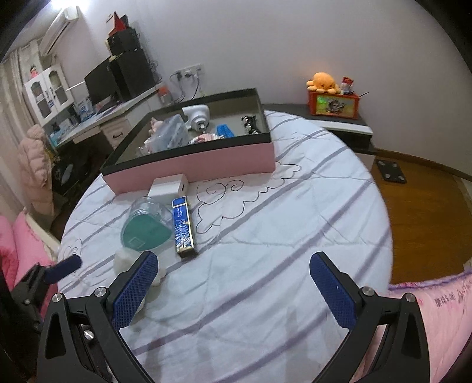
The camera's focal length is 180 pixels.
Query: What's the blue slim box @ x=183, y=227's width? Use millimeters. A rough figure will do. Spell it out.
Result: Twenty millimetres
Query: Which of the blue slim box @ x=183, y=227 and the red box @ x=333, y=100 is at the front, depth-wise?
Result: The blue slim box
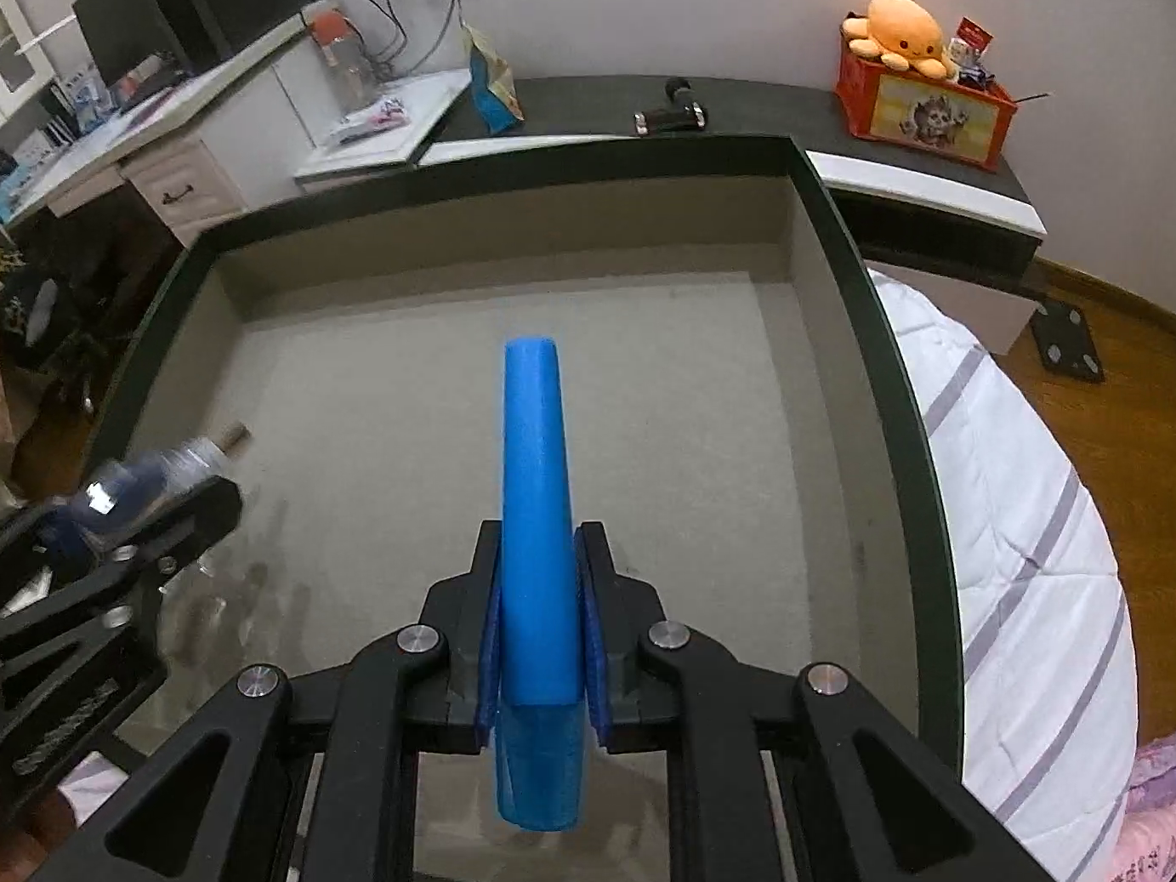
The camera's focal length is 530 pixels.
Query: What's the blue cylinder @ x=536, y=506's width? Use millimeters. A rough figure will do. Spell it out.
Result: Fourteen millimetres
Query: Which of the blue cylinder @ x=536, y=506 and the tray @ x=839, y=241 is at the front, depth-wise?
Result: The blue cylinder
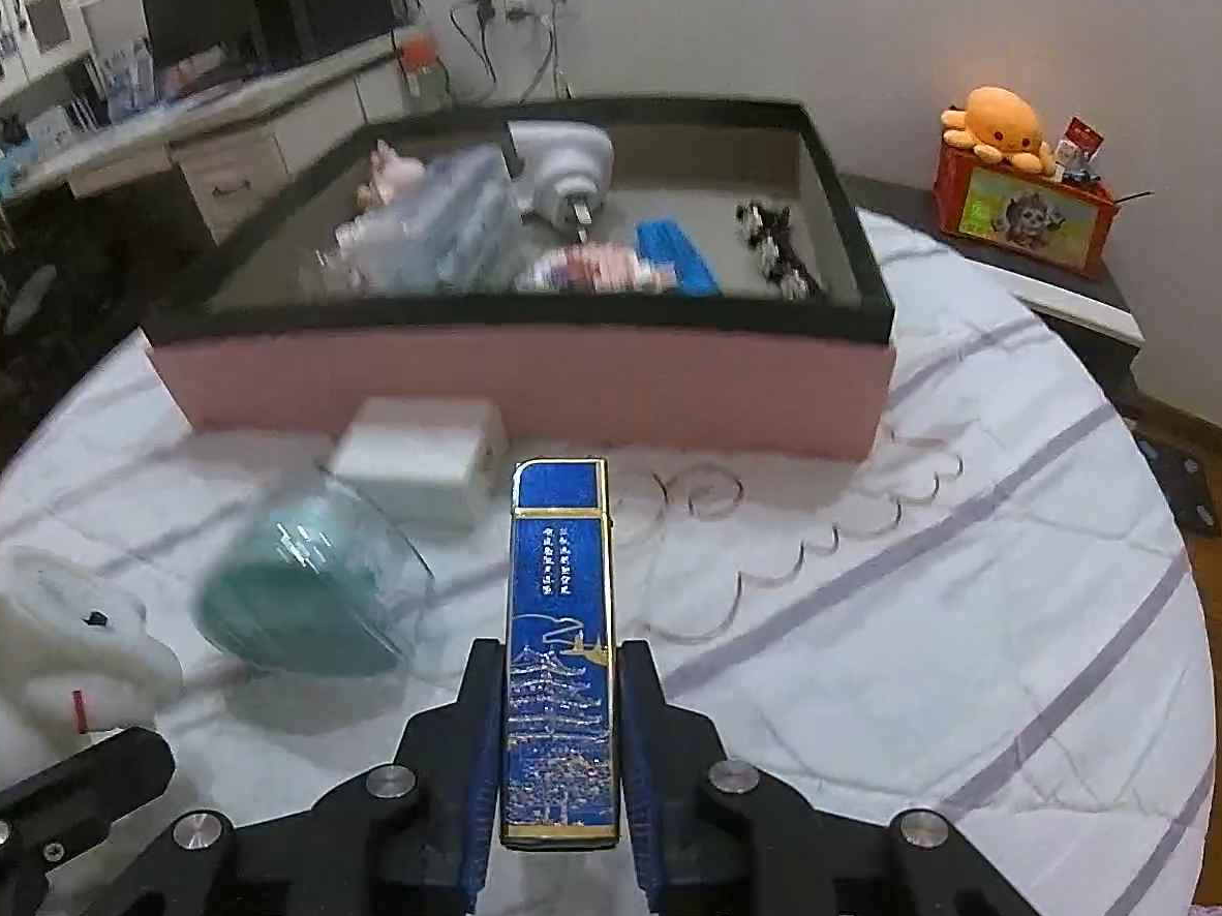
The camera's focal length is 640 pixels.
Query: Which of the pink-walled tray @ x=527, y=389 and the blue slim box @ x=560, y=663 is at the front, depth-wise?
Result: The blue slim box
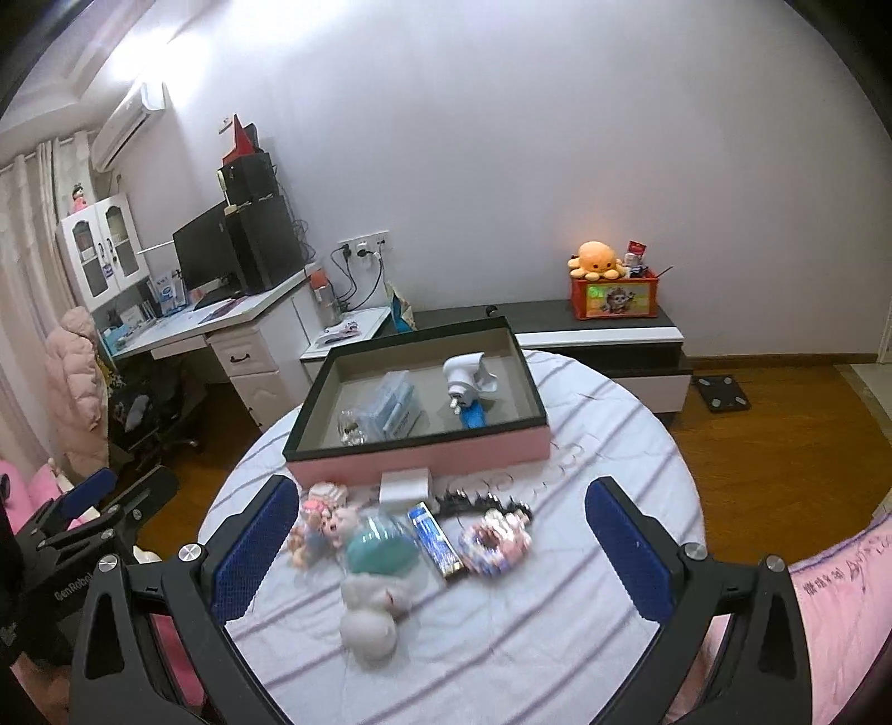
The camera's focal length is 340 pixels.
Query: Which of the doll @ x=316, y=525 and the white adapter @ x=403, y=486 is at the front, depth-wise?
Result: The doll
